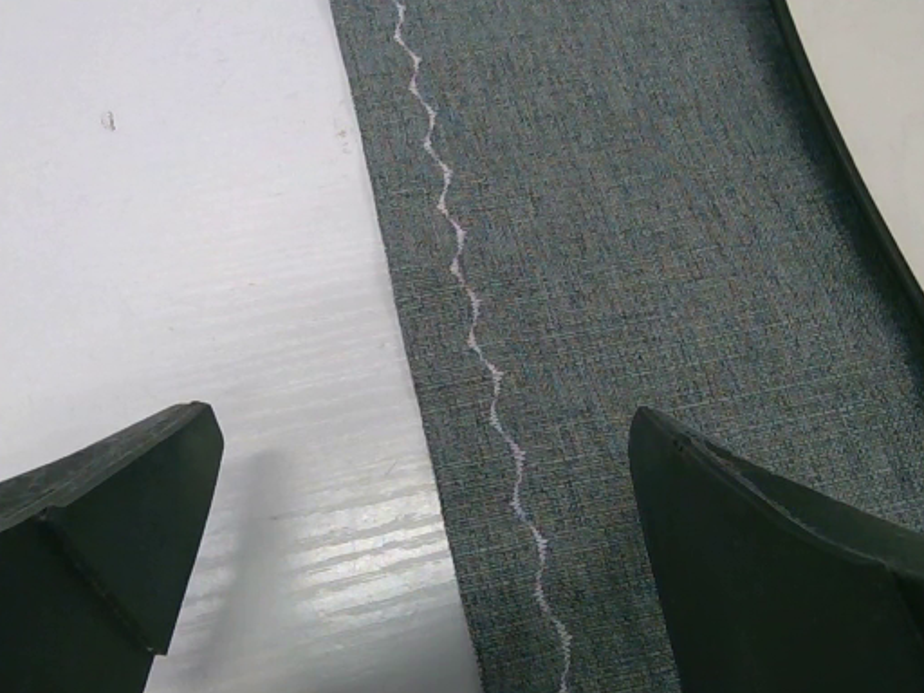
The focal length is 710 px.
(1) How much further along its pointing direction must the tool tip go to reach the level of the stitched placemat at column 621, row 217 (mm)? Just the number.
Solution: 76
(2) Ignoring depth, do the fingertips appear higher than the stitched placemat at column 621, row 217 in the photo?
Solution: no
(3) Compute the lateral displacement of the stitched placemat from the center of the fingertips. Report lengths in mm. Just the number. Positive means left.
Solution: -55
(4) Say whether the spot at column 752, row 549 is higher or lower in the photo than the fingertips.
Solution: lower
